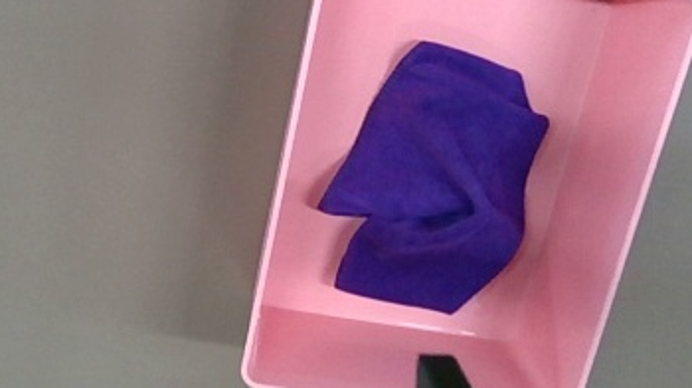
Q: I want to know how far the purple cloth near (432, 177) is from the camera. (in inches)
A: Approximately 22.3 in.
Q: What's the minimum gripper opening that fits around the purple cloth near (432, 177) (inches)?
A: Approximately 5.5 in.
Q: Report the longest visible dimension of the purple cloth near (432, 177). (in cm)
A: Approximately 20.4 cm.
